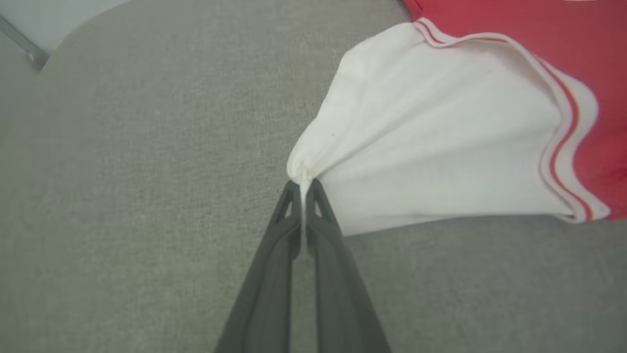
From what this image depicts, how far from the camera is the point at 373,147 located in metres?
0.14

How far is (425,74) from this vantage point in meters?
0.15

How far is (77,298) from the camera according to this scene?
13.6cm

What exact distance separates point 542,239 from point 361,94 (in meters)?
0.13

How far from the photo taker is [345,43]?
18.7 centimetres

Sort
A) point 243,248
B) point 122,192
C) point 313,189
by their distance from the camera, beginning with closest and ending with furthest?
point 313,189
point 243,248
point 122,192

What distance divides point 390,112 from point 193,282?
0.15m

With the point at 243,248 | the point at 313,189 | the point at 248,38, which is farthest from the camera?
the point at 248,38

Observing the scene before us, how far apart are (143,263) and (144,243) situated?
11 mm

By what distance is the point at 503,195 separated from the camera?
126mm

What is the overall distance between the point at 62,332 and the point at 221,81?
191 mm

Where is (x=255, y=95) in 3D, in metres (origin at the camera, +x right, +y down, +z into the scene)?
(-0.041, -0.055, 0.176)

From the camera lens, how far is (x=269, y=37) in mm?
204

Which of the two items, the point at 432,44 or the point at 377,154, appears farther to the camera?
the point at 432,44

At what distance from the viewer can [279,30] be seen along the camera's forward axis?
207 mm

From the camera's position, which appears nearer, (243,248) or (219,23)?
(243,248)

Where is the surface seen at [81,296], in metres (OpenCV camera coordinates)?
(-0.138, 0.076, 0.136)

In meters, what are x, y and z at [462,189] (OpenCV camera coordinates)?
(0.084, 0.011, 0.132)

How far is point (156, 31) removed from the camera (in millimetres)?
245

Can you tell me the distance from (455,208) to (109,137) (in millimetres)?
247

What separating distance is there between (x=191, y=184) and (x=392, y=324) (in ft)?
0.45

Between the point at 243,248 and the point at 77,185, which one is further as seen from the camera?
the point at 77,185

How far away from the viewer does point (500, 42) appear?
0.16m
